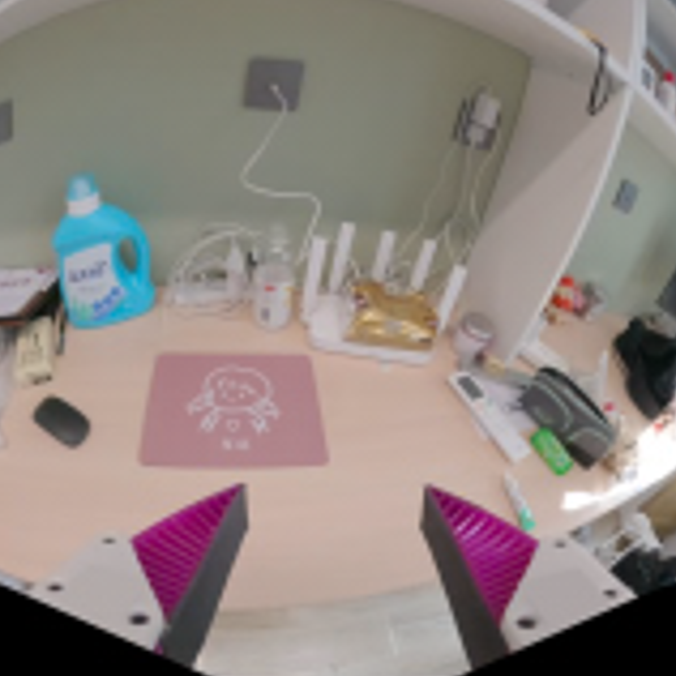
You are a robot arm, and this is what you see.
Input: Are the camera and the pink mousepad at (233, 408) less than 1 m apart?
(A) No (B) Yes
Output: B
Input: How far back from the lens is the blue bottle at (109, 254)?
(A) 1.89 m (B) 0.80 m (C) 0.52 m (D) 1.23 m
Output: C
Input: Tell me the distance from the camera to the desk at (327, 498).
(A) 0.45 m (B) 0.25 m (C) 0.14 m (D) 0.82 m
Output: A
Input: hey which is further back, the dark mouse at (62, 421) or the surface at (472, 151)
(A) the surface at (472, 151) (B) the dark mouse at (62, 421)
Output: A
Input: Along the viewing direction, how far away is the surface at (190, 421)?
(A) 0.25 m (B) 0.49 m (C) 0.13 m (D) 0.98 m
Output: B
